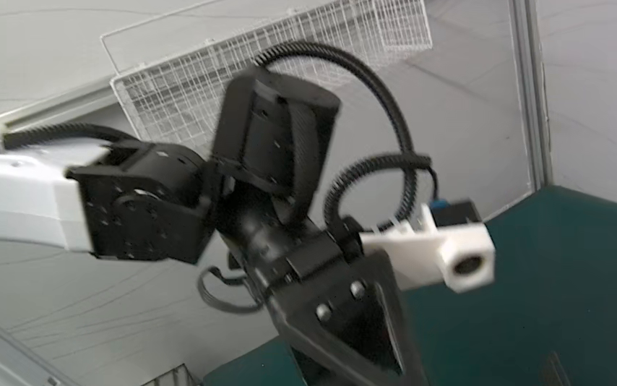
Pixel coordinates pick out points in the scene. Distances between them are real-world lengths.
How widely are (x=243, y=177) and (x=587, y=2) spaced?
661 mm

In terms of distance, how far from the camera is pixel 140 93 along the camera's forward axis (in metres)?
0.68

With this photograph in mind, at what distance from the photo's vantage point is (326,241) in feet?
0.89

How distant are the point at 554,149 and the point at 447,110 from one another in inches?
9.00

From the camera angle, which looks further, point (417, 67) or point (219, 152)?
point (417, 67)

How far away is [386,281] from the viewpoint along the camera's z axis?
0.25 m

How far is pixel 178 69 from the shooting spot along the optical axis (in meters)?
0.68

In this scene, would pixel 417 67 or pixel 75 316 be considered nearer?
pixel 75 316

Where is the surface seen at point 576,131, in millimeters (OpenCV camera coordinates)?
(458, -97, 803)

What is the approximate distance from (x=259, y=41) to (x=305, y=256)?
19.34 inches

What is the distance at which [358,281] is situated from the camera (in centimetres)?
24.7

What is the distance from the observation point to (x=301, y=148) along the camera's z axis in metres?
0.28

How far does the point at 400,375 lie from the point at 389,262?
2.23 inches

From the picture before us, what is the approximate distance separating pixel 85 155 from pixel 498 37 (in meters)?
0.70

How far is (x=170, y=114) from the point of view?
2.262 feet

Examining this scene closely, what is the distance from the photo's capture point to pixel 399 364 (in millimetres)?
227

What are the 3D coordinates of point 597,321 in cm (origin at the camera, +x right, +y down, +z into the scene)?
(35.9, 14.6, 54.9)

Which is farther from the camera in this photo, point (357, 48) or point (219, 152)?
point (357, 48)

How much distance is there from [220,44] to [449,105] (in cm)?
37.1

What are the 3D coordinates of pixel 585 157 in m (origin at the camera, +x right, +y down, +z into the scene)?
(0.478, -0.056, 0.802)

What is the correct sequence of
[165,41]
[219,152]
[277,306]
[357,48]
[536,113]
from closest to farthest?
1. [277,306]
2. [219,152]
3. [165,41]
4. [357,48]
5. [536,113]

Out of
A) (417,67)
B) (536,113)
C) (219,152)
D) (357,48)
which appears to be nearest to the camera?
(219,152)

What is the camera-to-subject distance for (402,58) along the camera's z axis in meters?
0.77
